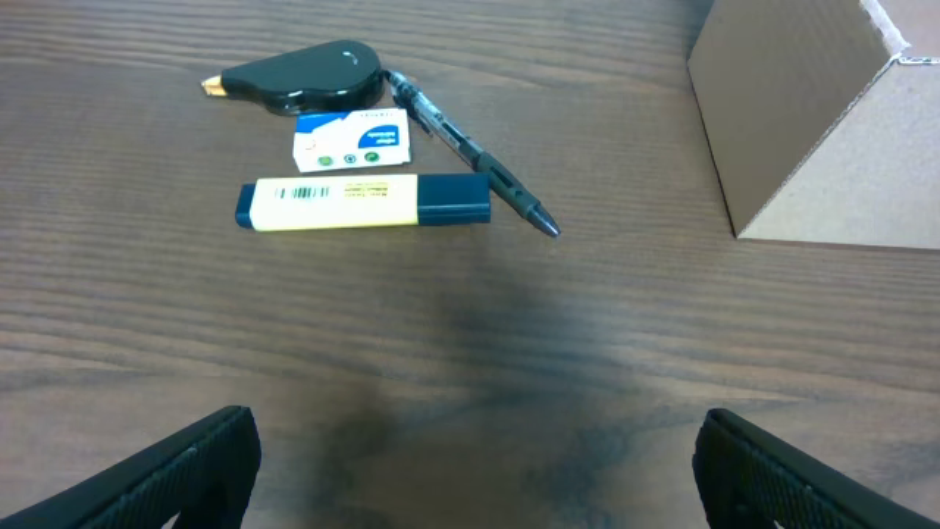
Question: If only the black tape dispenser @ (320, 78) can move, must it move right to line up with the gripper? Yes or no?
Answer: Yes.

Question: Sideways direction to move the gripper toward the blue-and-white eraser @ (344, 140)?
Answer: Left.

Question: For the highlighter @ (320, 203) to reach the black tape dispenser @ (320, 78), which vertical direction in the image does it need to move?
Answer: Up.

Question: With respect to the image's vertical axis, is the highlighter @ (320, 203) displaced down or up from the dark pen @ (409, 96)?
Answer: Down.

